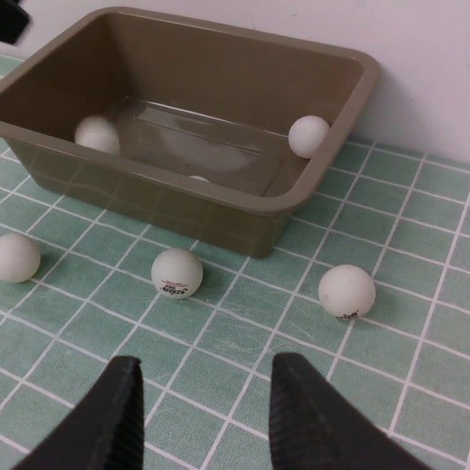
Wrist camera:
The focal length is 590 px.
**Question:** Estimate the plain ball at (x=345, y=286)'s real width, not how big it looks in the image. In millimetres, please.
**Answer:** 39

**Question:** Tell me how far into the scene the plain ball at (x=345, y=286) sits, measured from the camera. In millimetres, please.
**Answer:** 423

